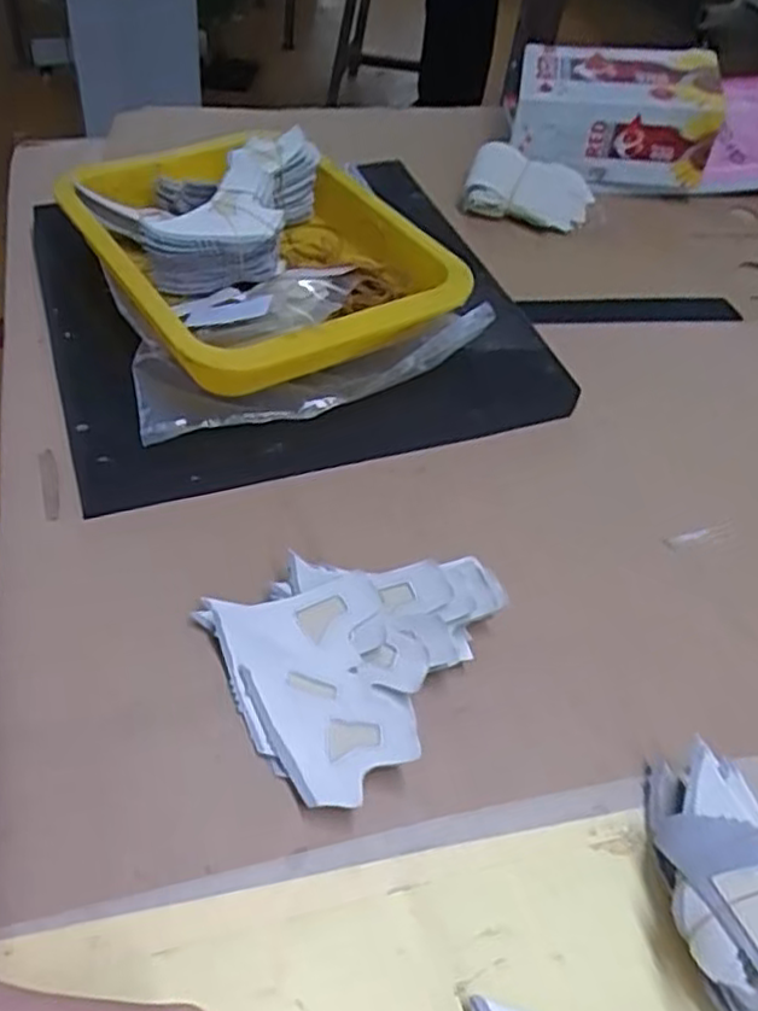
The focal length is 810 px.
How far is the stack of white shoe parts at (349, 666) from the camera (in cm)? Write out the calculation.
Edges: (194, 610), (501, 608)
Physical size: about 14.4 cm
Size in pixels = sqrt((501 - 194)^2 + (610 - 608)^2) = 307 px
Distance from the camera = focal length * physical size / size in pixels = 810 * 14.4 / 307 = 38.0 cm
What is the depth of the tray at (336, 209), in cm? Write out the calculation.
Edges: (54, 191), (471, 292)
Physical size: about 28.6 cm
Size in pixels = sqrt((471 - 54)^2 + (292 - 191)^2) = 429 px
Distance from the camera = focal length * physical size / size in pixels = 810 * 28.6 / 429 = 54.0 cm
